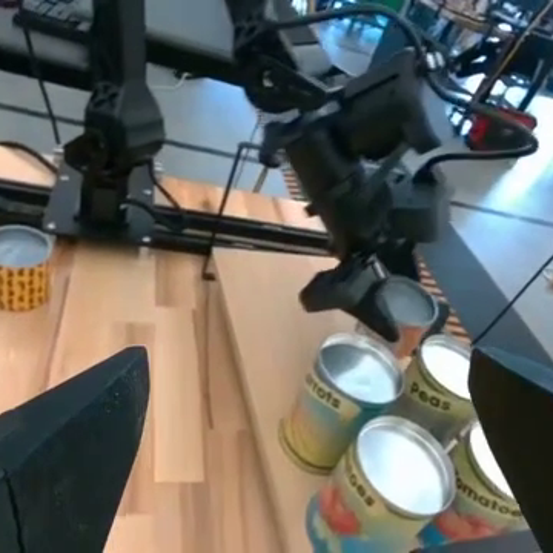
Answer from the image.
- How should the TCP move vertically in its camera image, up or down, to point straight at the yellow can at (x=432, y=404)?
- down
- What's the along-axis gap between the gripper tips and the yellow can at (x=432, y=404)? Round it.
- 0.24 metres
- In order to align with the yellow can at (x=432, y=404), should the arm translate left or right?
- right
